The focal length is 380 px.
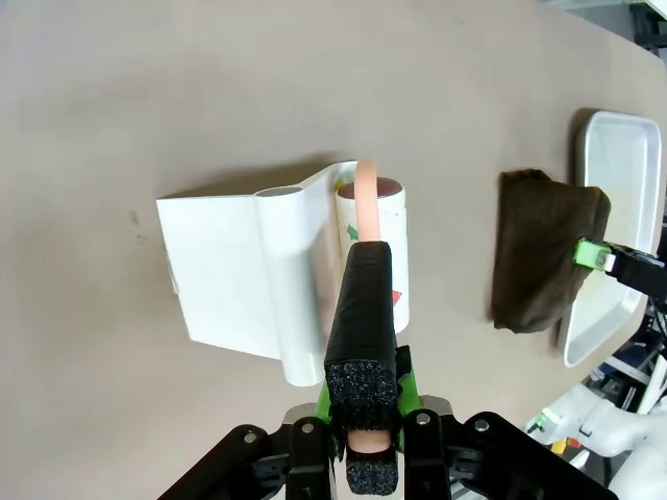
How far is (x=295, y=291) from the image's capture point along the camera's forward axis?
18.3 cm

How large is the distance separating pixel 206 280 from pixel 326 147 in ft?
0.40

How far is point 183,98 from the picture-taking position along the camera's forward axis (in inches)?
8.38

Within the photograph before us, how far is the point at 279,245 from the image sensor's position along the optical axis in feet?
0.57

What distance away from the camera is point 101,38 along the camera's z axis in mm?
178

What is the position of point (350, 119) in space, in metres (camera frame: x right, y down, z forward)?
(0.012, -0.099, 0.262)

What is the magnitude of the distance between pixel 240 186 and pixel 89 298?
0.428 feet

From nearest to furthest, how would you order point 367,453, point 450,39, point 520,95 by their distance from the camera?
point 367,453 → point 450,39 → point 520,95

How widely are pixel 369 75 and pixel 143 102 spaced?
160 mm

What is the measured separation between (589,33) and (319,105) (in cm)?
40.1

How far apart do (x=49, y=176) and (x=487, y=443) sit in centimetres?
26.3

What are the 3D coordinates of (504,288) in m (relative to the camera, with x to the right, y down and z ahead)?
(0.179, 0.034, 0.367)

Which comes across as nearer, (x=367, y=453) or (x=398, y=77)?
(x=367, y=453)

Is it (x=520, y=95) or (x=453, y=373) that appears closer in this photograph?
(x=520, y=95)

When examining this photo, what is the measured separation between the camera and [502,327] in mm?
387

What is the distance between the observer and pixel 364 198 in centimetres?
17.6

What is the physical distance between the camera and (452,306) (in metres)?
0.36

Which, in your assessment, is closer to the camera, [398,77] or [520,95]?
[398,77]

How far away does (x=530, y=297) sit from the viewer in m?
0.35

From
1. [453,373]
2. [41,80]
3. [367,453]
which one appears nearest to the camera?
[367,453]

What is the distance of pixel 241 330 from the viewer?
0.747ft

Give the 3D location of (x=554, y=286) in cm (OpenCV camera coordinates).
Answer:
(21.9, 3.1, 33.1)

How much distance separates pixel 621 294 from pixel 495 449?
672 millimetres
